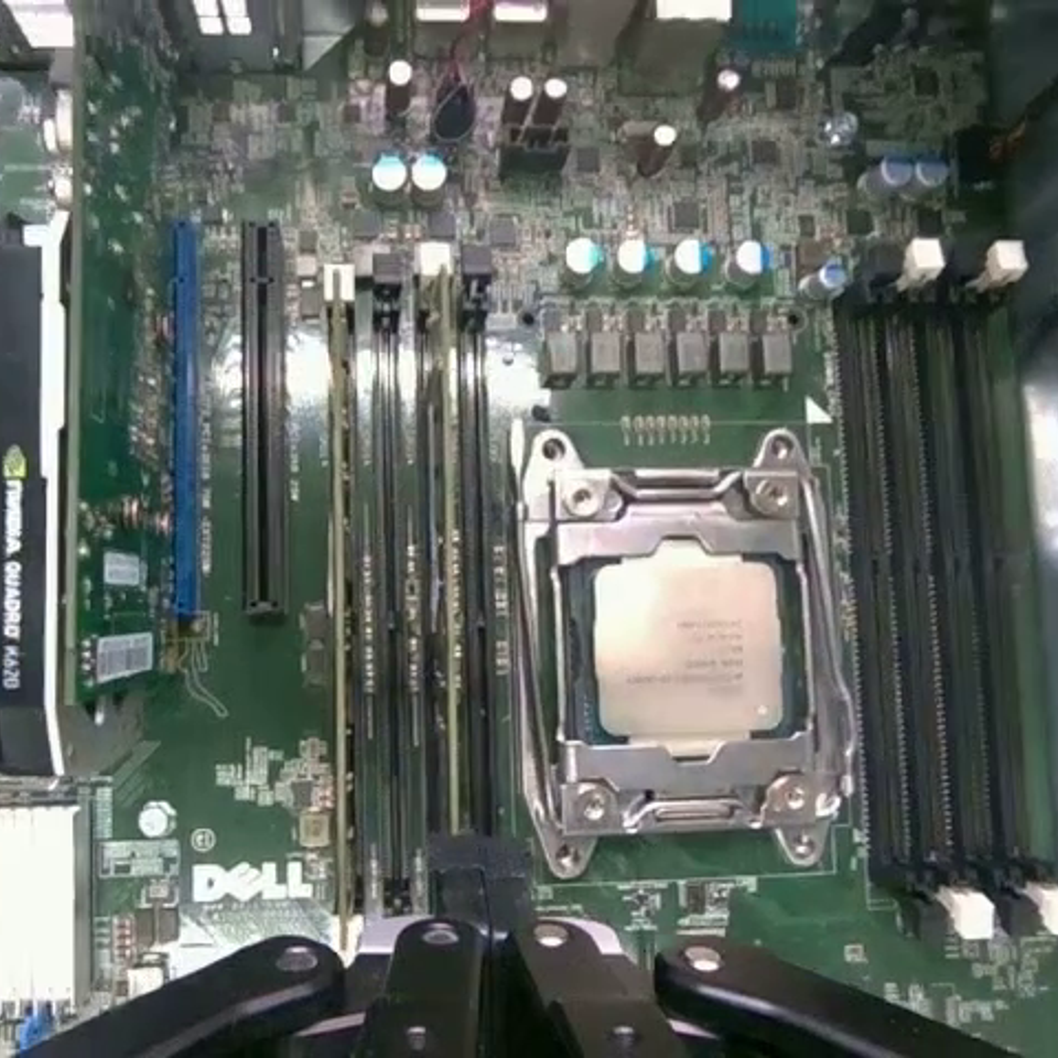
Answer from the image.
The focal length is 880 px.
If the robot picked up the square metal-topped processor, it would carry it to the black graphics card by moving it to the left in the frame.
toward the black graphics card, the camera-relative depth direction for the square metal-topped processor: closer
